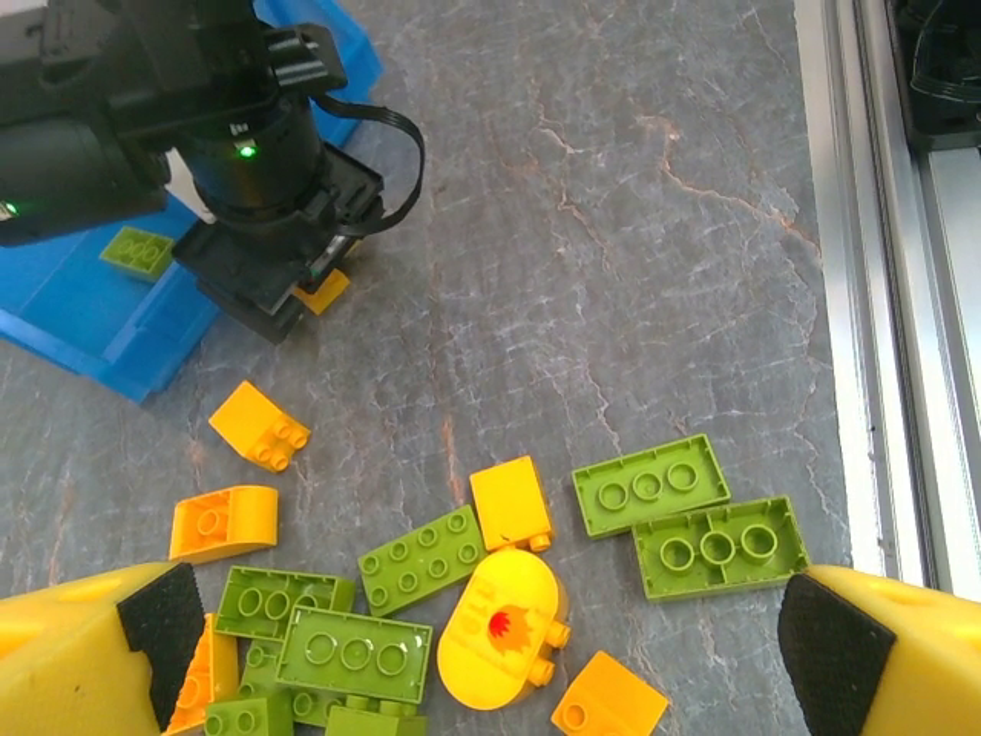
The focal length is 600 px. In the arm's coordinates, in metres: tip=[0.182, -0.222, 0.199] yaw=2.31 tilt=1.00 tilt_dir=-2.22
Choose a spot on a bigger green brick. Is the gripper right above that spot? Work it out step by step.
Bigger green brick: at (410, 568)
Where the gripper would land: (617, 665)
Offset right in the picture ≈ -0.095 m
Offset up in the picture ≈ 0.044 m
Picture right, in the arm's axes = (cos(yaw), sin(yaw)) = (cos(2.31), sin(2.31)) = (-0.674, 0.739)
Picture up, in the arm's axes = (-sin(yaw), cos(yaw)) = (-0.739, -0.674)
Move = offset right * picture right + offset up * picture up = -0.095 * (-0.674, 0.739) + 0.044 * (-0.739, -0.674) = (0.032, -0.100) m
New position = tip + move = (0.182, -0.222) + (0.032, -0.100) = (0.214, -0.322) m
Length of the move = sqrt(0.032^2 + (-0.100)^2) = 0.105 m
Lined up (within 0.02 m)? 0.105 >= 0.02, so no
